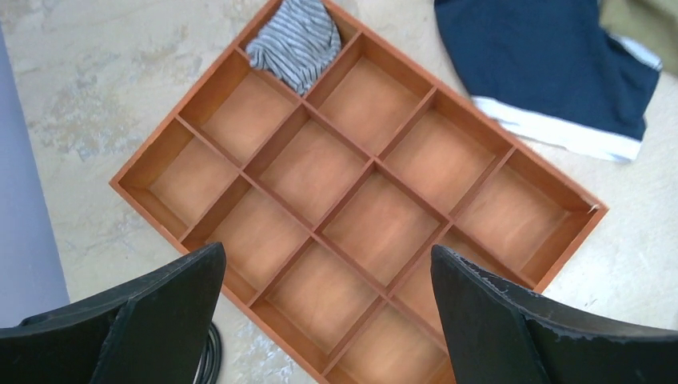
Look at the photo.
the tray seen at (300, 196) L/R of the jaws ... left
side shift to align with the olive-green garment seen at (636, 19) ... right: 28 cm
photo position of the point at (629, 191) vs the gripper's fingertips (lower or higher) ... higher
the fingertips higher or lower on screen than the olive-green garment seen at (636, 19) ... lower
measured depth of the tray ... 34 cm
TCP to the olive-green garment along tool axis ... 25 cm
